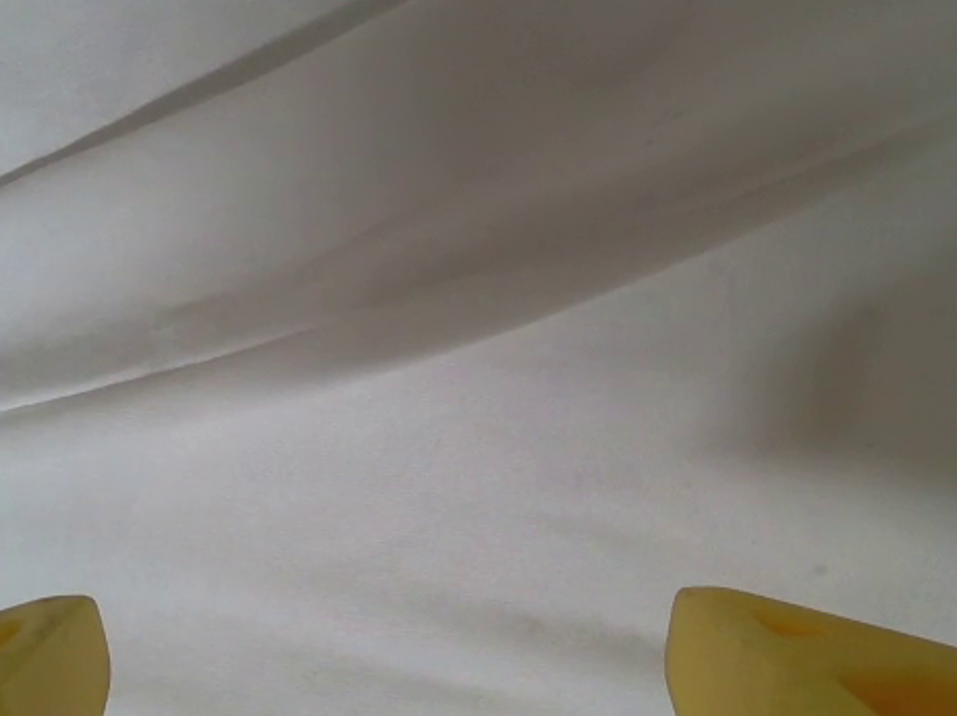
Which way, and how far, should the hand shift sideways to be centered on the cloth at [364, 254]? For the cloth: 0.003 metres left.
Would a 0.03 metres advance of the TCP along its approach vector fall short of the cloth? yes
